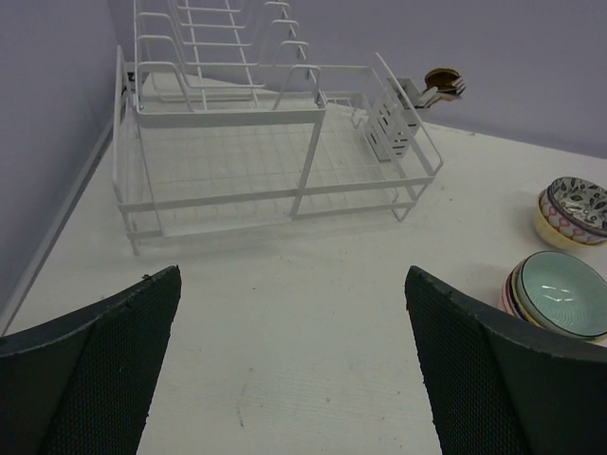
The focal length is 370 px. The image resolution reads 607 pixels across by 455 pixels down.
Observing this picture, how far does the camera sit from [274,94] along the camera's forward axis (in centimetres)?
70.5

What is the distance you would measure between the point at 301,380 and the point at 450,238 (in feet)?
1.069

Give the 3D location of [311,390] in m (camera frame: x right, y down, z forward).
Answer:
(0.002, 0.180, 0.415)

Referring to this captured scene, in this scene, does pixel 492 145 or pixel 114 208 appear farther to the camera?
pixel 492 145

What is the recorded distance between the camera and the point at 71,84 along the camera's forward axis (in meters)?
0.529

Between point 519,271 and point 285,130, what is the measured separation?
1.407 feet

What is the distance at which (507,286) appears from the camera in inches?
18.57

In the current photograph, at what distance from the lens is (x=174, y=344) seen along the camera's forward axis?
1.363 ft

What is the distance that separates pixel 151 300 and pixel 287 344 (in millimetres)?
342

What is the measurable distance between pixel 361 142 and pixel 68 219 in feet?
1.564

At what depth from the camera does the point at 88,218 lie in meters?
0.485

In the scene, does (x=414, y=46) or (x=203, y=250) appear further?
(x=414, y=46)

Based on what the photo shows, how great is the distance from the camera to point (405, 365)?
0.452 metres

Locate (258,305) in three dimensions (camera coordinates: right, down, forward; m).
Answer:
(-0.064, 0.094, 0.461)

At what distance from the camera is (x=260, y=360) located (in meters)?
0.423

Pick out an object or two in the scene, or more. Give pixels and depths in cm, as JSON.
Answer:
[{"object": "black-and-white bowl", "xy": [575, 203], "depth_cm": 61.6}, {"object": "pale green bowl", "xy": [561, 296], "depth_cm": 45.8}]

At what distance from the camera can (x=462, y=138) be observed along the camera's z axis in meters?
0.746

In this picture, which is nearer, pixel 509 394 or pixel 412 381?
pixel 509 394
